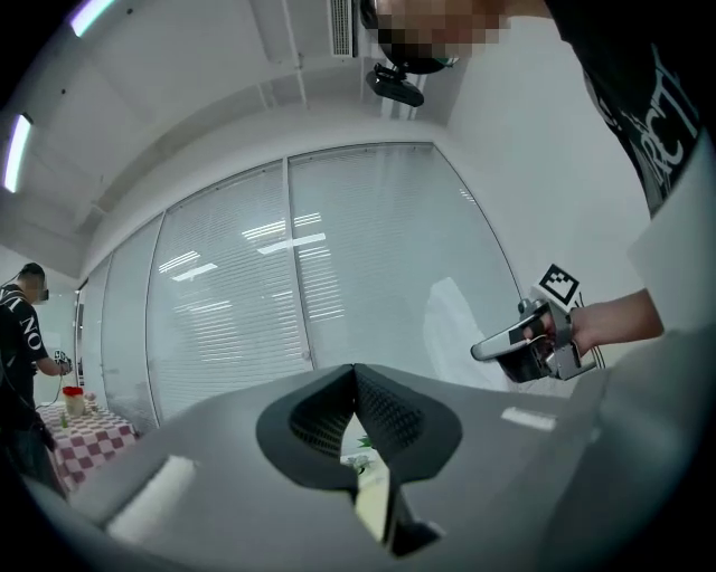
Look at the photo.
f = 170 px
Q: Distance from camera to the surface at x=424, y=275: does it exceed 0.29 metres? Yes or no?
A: Yes
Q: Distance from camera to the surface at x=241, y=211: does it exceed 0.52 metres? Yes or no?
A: Yes
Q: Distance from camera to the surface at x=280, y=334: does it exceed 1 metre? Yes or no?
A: No
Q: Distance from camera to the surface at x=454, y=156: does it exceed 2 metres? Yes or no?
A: No
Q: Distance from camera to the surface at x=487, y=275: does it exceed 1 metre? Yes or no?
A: No
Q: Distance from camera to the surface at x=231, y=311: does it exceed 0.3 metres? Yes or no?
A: Yes
